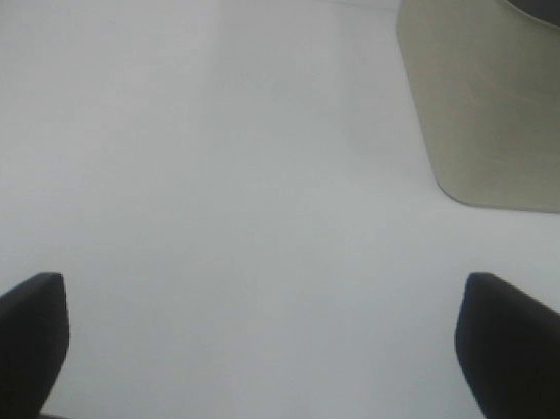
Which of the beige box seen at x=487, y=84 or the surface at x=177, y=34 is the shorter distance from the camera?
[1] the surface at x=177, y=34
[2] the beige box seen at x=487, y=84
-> [2] the beige box seen at x=487, y=84
